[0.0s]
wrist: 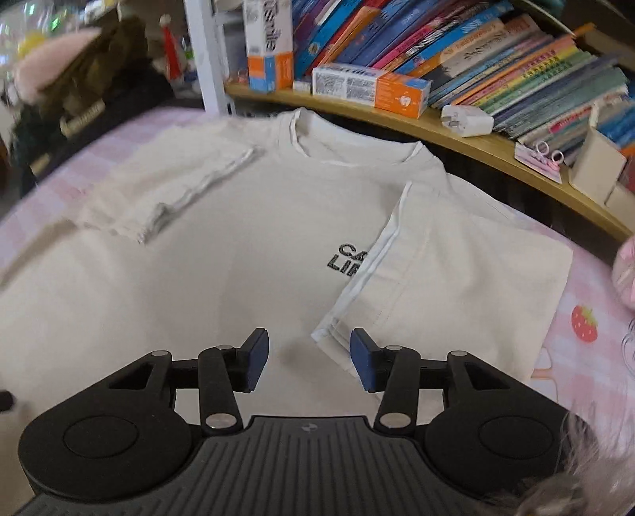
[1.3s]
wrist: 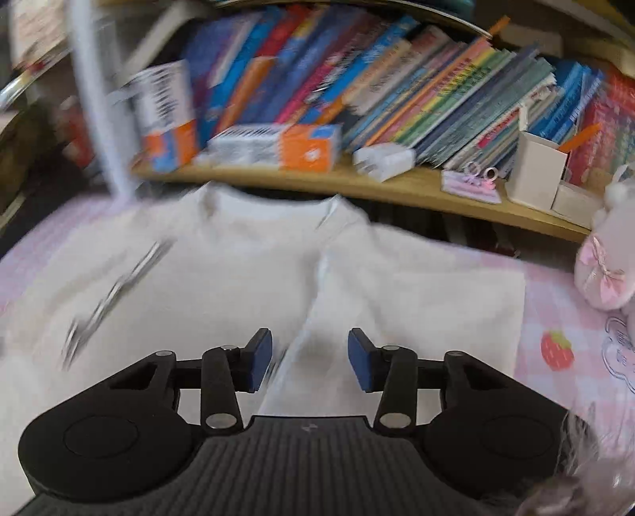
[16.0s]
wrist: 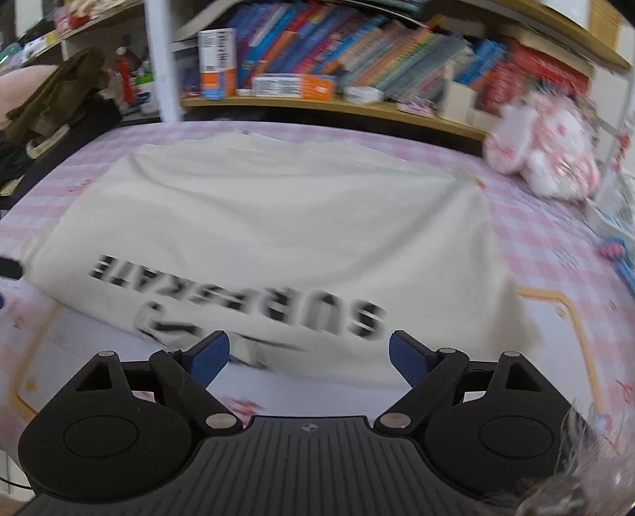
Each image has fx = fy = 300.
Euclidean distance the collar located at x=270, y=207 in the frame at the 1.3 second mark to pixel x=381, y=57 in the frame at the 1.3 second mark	20.8 cm.
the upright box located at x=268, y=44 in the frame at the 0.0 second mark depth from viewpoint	31.6 cm.
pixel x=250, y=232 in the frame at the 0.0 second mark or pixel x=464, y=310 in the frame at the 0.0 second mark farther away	Pixel x=250, y=232 in the frame at the 0.0 second mark.
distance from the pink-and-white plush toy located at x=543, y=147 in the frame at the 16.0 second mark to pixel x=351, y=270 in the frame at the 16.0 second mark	39.2 cm.
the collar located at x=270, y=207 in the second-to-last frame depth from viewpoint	31.5 cm.
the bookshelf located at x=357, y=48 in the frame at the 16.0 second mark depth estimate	44.2 cm.
